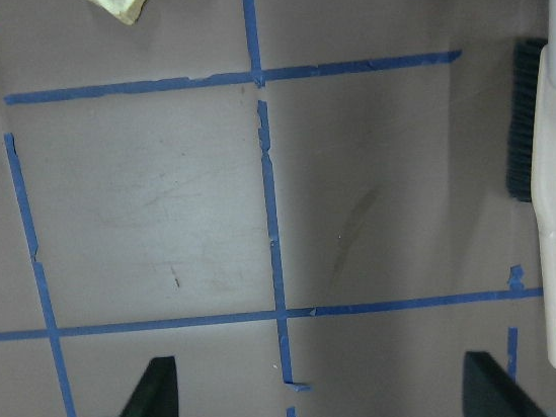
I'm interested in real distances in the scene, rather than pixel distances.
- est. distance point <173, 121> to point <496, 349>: 40.7 centimetres
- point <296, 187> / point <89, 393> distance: 31.9 centimetres
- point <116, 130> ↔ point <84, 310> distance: 19.2 centimetres
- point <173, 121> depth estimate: 43.6 centimetres
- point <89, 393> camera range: 51.5 centimetres
